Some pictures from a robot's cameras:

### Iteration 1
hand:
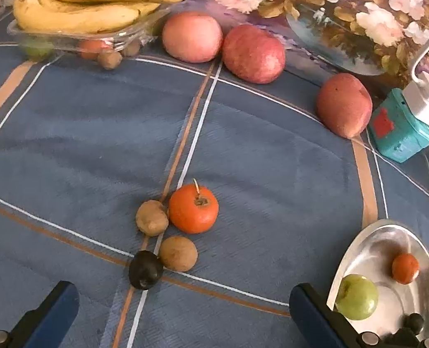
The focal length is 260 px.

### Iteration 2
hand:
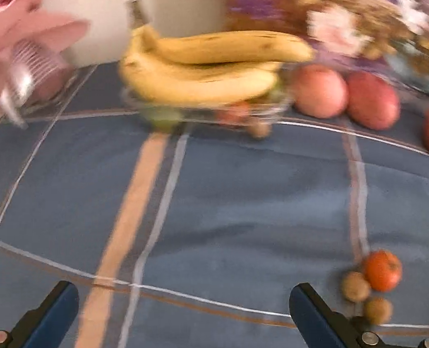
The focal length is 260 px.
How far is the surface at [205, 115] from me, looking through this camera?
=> ~26.6cm
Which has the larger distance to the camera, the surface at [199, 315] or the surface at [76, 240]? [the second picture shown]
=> the surface at [76, 240]
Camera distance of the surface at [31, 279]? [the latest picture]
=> ~19.7cm
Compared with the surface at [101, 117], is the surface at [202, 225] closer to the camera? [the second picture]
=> yes
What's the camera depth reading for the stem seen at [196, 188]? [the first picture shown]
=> ~17.8cm
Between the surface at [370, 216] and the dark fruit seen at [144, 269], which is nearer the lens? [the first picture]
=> the dark fruit seen at [144, 269]
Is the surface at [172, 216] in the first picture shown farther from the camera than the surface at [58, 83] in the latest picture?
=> no
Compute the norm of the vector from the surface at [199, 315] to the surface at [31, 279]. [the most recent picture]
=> ~18.2cm
